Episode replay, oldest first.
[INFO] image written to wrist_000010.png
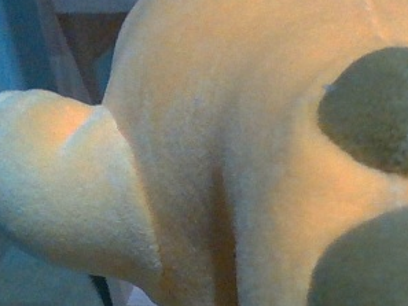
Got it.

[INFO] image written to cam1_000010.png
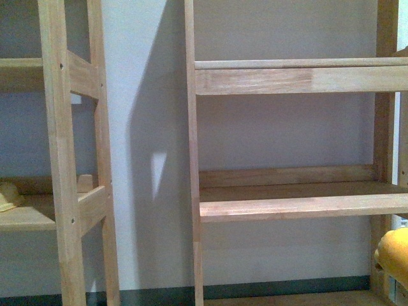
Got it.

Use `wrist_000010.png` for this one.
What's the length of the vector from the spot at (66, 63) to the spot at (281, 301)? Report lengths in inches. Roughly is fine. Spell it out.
Twenty-three inches
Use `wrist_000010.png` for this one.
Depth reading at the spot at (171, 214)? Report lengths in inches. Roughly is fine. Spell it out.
Four inches
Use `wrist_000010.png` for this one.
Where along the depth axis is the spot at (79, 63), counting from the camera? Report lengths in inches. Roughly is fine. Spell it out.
Twenty-four inches
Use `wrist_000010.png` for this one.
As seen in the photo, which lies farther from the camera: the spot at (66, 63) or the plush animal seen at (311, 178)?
The spot at (66, 63)
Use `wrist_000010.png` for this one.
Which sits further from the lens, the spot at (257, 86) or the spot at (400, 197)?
The spot at (257, 86)
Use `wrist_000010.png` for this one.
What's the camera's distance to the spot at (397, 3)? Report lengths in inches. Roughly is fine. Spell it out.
Four inches
